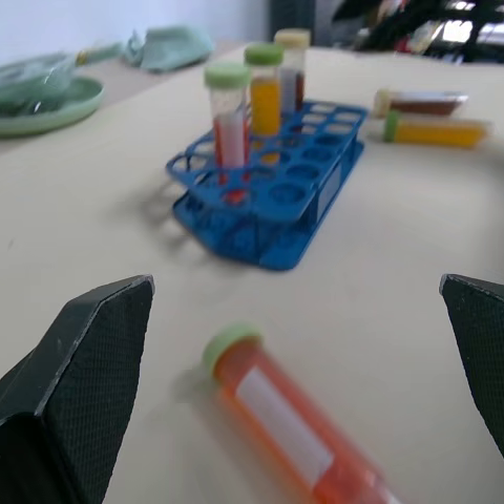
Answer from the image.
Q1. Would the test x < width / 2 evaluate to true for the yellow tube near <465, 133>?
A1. no

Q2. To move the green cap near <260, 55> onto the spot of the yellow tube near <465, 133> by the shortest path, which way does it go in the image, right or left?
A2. right

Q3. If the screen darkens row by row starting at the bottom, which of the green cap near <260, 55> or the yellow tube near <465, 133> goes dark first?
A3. the yellow tube

